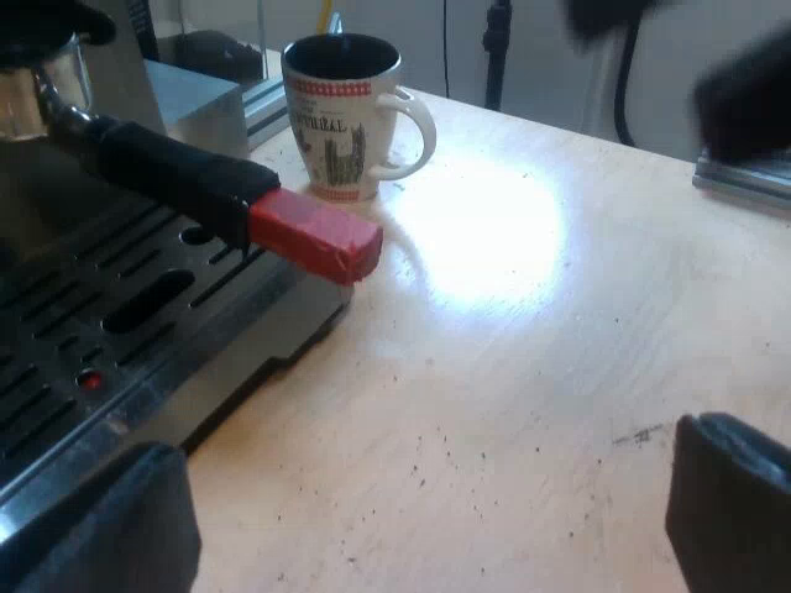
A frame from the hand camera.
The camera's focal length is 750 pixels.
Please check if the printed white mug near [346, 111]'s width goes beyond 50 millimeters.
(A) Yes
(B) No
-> (A)
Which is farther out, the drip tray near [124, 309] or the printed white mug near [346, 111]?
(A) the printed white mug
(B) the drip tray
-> (A)
